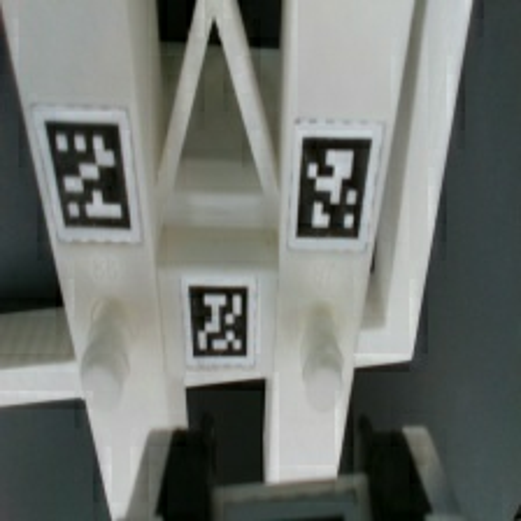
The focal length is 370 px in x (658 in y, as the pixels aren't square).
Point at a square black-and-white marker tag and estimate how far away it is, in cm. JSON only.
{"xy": [87, 154], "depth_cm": 10.5}
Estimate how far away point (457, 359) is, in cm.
29.3
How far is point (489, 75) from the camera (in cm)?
20.6
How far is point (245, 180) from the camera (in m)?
0.124
